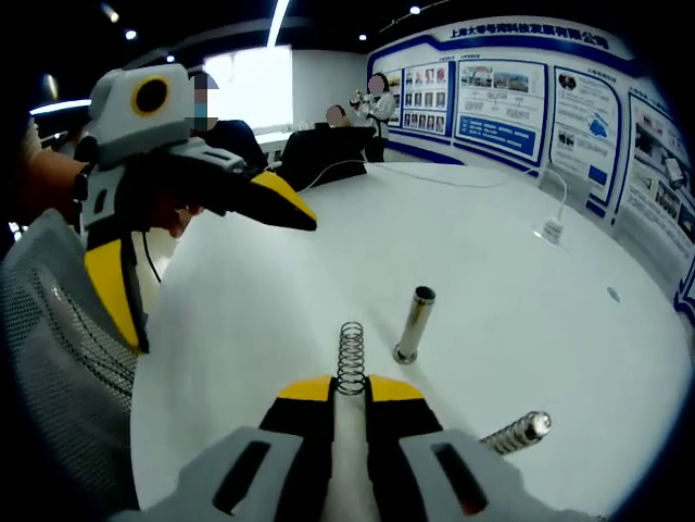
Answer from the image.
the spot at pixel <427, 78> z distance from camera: 85.4 inches
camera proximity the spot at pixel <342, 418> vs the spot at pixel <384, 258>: the spot at pixel <342, 418>
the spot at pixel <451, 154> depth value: 94.4 inches
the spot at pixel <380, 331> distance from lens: 6.4 inches
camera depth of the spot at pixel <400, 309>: 7.1 inches
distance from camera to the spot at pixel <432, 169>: 24.8 inches
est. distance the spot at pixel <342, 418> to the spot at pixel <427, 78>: 138.2 inches
